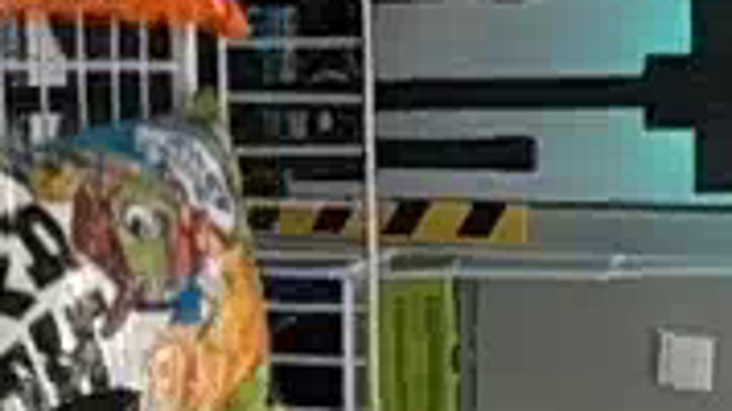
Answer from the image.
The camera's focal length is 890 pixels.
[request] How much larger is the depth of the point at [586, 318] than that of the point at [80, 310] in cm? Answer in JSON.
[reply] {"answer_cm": 176}
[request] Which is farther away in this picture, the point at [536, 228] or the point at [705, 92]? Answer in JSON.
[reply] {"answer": "point at [536, 228]"}
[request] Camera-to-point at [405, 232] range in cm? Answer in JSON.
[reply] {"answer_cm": 220}
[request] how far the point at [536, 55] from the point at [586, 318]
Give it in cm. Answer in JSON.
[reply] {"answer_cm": 62}
